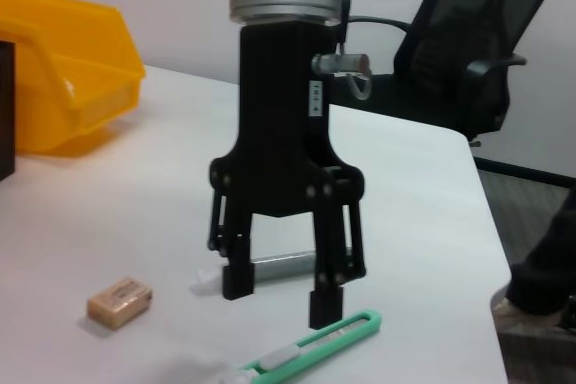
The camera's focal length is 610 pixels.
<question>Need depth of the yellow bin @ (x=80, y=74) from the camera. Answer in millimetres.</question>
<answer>Its depth is about 634 millimetres.</answer>
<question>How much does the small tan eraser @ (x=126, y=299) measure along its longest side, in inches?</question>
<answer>Approximately 1.4 inches.</answer>
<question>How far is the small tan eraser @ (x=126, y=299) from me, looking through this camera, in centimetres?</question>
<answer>It's 35.4 centimetres away.</answer>
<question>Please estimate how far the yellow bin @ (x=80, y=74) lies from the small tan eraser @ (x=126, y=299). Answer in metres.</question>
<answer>About 0.350 metres.</answer>
